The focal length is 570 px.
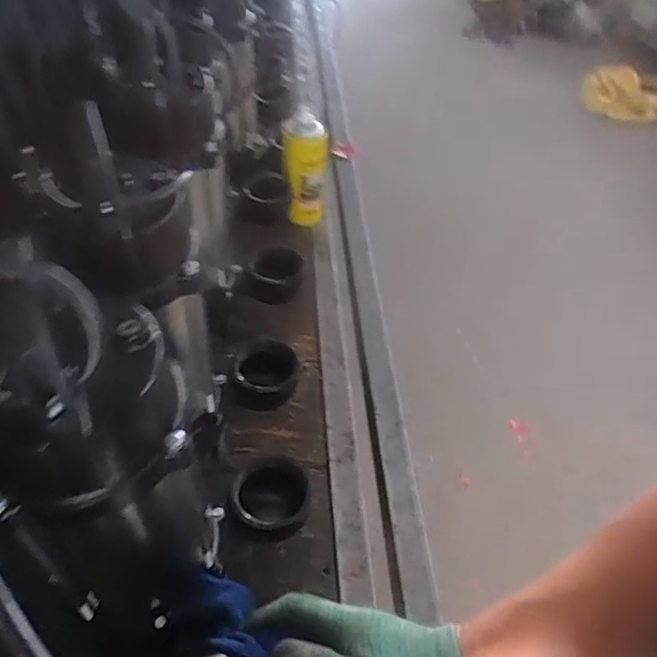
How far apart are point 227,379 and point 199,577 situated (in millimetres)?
225

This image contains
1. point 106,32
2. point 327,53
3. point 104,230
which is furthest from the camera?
point 327,53

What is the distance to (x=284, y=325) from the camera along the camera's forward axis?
78.5cm

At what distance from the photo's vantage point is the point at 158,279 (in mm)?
409

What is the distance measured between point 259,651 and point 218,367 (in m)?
0.301

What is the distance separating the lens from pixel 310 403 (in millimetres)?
711

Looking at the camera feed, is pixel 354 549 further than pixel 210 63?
No

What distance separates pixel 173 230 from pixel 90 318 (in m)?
0.167

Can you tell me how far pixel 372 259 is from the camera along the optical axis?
908 mm

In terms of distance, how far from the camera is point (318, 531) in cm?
59.3

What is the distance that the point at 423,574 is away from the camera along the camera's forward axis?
0.562 meters

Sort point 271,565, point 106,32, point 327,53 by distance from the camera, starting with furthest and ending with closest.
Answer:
point 327,53 > point 271,565 > point 106,32

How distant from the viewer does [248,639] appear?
15.77 inches

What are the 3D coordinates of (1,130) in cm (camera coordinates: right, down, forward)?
(-27.4, -16.6, 47.5)

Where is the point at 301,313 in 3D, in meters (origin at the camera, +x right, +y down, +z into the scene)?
(-0.038, -0.021, 0.789)

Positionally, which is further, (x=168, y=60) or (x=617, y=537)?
(x=168, y=60)

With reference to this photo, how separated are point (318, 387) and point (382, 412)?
89mm

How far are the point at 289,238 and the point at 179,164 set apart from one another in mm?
381

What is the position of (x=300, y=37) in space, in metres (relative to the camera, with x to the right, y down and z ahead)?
(-0.078, -0.812, 1.600)

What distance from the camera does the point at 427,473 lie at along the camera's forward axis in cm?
162.2

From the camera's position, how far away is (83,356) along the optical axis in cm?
27.4

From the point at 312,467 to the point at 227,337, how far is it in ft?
0.702

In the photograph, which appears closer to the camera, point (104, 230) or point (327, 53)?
point (104, 230)
